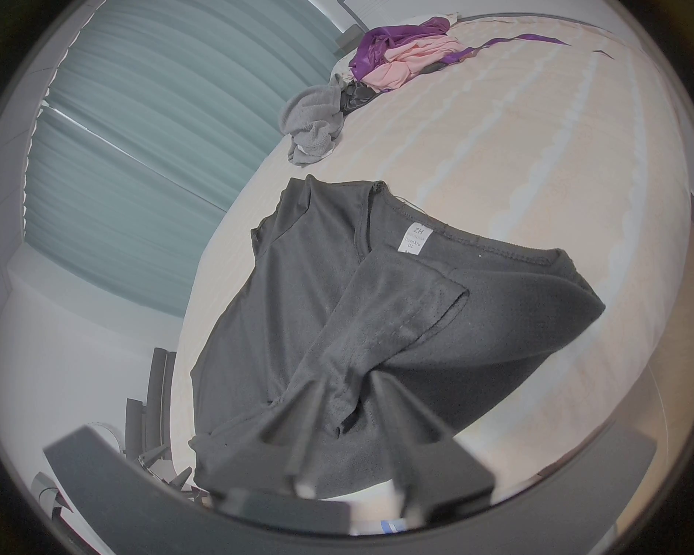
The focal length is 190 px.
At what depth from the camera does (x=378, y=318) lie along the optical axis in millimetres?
106

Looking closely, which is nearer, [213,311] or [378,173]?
[378,173]

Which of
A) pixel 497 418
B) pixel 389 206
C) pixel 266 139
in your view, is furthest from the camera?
pixel 266 139

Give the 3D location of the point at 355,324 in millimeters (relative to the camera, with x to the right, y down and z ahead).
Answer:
(5, 29, 115)

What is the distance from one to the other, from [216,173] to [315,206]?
1.542 meters

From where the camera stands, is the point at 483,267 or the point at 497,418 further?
the point at 483,267

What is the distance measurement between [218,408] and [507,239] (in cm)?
42.7

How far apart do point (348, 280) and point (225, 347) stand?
0.276 meters

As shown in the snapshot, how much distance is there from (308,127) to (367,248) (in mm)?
314

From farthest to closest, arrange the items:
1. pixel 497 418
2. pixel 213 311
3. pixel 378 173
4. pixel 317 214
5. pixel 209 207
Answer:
pixel 209 207
pixel 213 311
pixel 317 214
pixel 378 173
pixel 497 418

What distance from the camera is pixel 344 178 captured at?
254 millimetres

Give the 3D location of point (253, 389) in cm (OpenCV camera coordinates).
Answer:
(-11.2, 13.5, 19.4)

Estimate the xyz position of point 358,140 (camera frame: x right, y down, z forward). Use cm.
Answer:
(2.1, -23.3, 28.1)

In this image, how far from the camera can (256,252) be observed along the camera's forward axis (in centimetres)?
33.2

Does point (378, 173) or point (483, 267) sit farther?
point (378, 173)

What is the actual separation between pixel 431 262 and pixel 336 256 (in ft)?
0.318

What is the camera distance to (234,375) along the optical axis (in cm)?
23.7

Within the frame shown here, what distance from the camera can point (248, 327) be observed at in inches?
9.99

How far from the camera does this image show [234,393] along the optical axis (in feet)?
0.727

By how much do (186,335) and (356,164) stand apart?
0.950 m

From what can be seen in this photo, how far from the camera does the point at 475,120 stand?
0.144 meters

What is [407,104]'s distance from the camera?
23.7 cm

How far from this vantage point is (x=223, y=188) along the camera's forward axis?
4.227 feet
